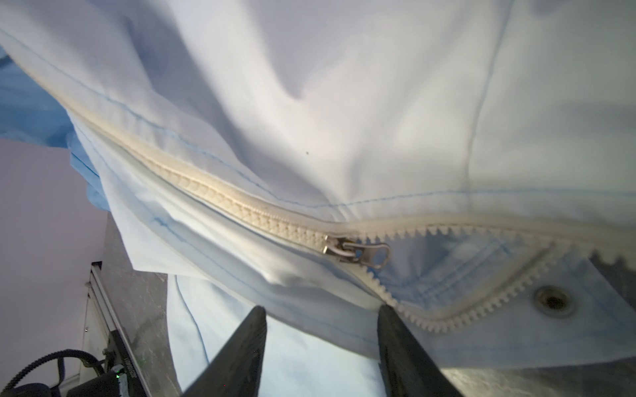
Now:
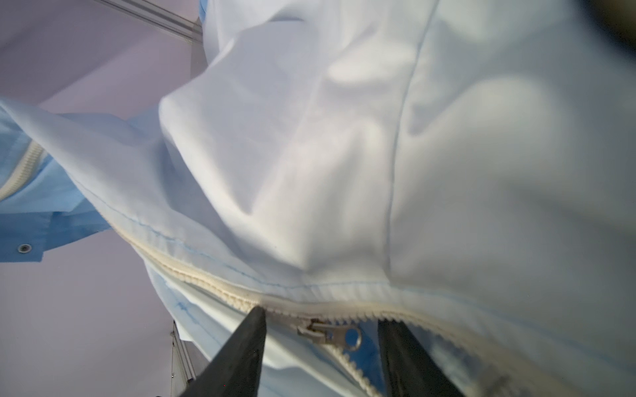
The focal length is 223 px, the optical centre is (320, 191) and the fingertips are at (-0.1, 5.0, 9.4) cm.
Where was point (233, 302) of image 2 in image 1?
[246, 214]
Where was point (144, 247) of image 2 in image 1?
[116, 134]
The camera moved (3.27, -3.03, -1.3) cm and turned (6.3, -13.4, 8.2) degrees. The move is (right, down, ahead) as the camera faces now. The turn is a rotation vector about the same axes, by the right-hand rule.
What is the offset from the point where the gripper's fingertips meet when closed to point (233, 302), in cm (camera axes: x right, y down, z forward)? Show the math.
In image 1: (246, 214)
Lens distortion: small
With the camera's turn undone = (246, 214) rotated by (-6.3, 13.4, -8.2) degrees = (305, 244)
Parallax in x = 305 - 233 = 72 px
Pixels from centre = 305 - 320 = -15 px
Depth = (focal length × move right - pixels from centre × move ahead) / parallax = (223 × 3.27 - (-15) × (-1.3)) / 72 = (729.21 - 19.5) / 72 = 709.71 / 72 = 9.9 cm
Right of the camera ≈ -3.9 cm
Down from the camera ≈ 4.6 cm
Offset = (right, down, depth) - fingertips = (-3.9, 4.6, 9.9) - (-0.1, 5.0, 9.4) = (-3.8, -0.4, 0.5) cm
Is that point where the fingertips would close? maybe
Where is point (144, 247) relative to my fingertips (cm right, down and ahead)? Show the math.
In image 1: (116, 134)
Lens distortion: small, but non-square pixels can throw off triangulation
Estimated depth ≈ 10.9 cm
Right of the camera = (x - centre x) × depth / focal length = (144 - 320) × 10.9 / 223 = -8.6 cm
Down from the camera = (y - centre y) × depth / focal length = (247 - 191) × 10.9 / 223 = 2.7 cm
Offset = (right, down, depth) - fingertips = (-8.6, 2.7, 10.9) - (-0.1, 5.0, 9.4) = (-8.5, -2.3, 1.5) cm
Is that point where the fingertips would close? no
